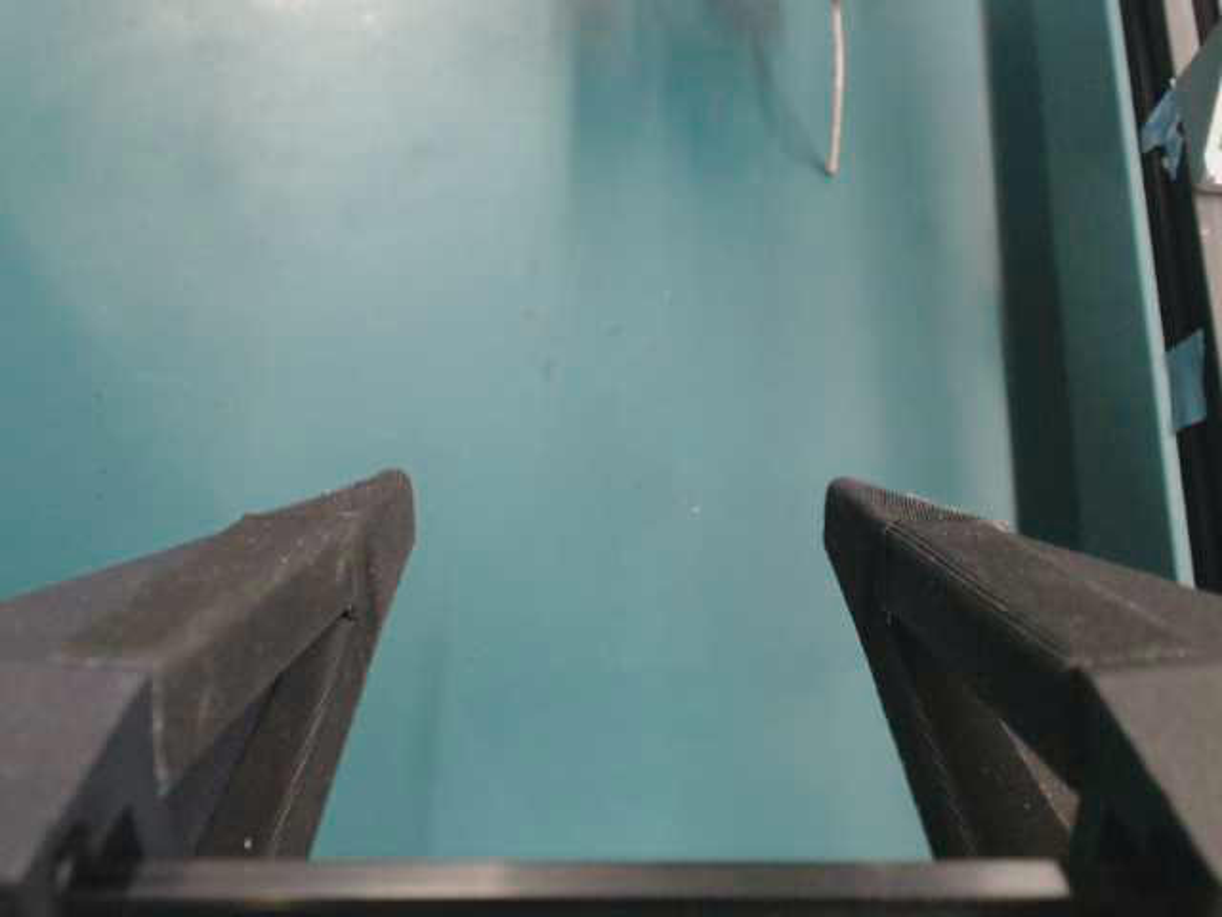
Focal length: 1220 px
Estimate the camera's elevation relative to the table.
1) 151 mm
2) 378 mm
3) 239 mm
3) 239 mm
